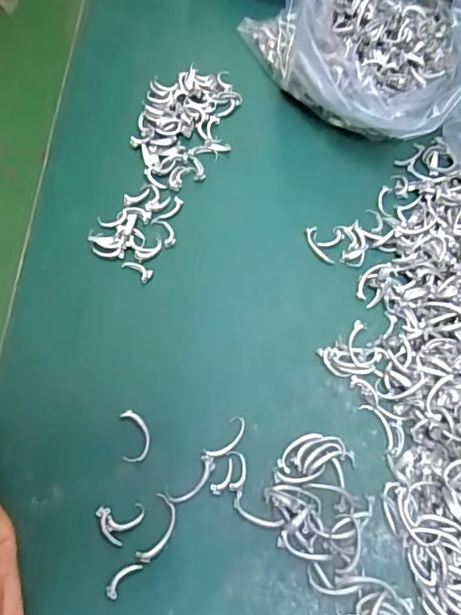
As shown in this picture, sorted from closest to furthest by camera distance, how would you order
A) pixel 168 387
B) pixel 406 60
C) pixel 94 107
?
pixel 168 387
pixel 406 60
pixel 94 107

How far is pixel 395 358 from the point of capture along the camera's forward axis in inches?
13.39

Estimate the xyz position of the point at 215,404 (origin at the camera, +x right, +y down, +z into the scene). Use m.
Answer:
(-0.009, 0.055, 0.323)

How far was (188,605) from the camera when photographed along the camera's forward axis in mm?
286

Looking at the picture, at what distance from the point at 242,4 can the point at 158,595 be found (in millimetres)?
437

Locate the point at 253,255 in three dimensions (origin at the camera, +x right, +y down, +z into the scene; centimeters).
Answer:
(1.5, -3.6, 36.2)

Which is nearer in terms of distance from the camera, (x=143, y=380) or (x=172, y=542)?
(x=172, y=542)

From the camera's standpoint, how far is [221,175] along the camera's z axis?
1.251 ft

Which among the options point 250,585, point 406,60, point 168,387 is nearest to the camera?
point 250,585

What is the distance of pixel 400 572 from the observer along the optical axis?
304 mm

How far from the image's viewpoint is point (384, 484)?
0.317m

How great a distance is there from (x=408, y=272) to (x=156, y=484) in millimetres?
203

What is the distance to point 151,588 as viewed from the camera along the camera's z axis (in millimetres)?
286

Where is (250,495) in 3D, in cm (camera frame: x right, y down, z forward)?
(1.0, 10.0, 30.6)

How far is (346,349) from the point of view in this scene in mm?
341

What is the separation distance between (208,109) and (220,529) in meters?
0.283

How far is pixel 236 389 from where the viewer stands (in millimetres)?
328

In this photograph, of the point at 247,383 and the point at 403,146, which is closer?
the point at 247,383

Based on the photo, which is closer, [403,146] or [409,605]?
[409,605]

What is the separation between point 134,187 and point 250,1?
21.4 centimetres

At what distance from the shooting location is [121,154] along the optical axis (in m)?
0.377

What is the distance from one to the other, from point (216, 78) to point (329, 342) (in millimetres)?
223

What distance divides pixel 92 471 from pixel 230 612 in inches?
3.88
